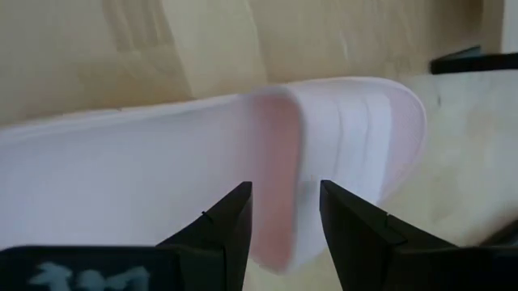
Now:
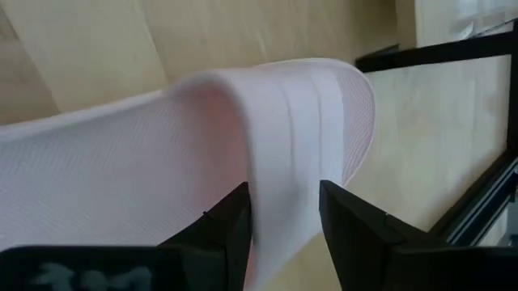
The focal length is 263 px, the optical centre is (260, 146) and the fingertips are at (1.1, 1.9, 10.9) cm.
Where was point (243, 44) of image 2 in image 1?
[329, 48]
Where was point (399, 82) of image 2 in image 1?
[474, 85]
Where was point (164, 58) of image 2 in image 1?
[266, 59]
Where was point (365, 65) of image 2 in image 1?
[441, 66]
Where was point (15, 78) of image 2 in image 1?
[166, 70]
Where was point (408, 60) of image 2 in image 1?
[488, 65]
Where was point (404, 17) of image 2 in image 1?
[490, 22]
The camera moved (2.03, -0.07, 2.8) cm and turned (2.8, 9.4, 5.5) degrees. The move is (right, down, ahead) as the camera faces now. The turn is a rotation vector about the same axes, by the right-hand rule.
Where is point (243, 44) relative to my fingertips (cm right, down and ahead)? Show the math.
Match in image 1: (329, 48)
Lens distortion: small
Corrected for the turn = (329, 48) rotated by (-2.8, -9.4, -5.5) degrees = (275, 61)
Disparity in x = 275 - 243 = 32 px
Pixels from centre = 275 - 260 = 15 px
Depth = (focal length · move right - pixels from centre · move ahead) / disparity = (263 · 2.03 - 15 · 2.8) / 32 = (533.89 - 42) / 32 = 491.89 / 32 = 15.4 cm
Right of the camera = (x - centre x) · depth / focal length = (243 - 260) · 15.4 / 263 = -1.0 cm
Down from the camera = (y - centre y) · depth / focal length = (44 - 146) · 15.4 / 263 = -6.0 cm
Offset = (right, down, depth) - fingertips = (-1.0, -6.0, 15.4) - (1.1, 1.9, 10.9) = (-2.1, -7.9, 4.5) cm
Between the fingers? no
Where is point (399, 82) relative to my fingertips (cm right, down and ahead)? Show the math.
Match in image 1: (474, 85)
Lens distortion: small
Corrected for the turn = (474, 85) rotated by (-2.8, -9.4, -5.5) degrees = (403, 88)
Disparity in y = 88 - 82 = 6 px, too small to triangulate
Depth ≈ 23.8 cm
Right of the camera = (x - centre x) · depth / focal length = (399 - 260) · 23.8 / 263 = 12.6 cm
Down from the camera = (y - centre y) · depth / focal length = (82 - 146) · 23.8 / 263 = -5.8 cm
Offset = (right, down, depth) - fingertips = (12.6, -5.8, 23.8) - (1.1, 1.9, 10.9) = (11.5, -7.7, 12.9) cm
Between the fingers? no
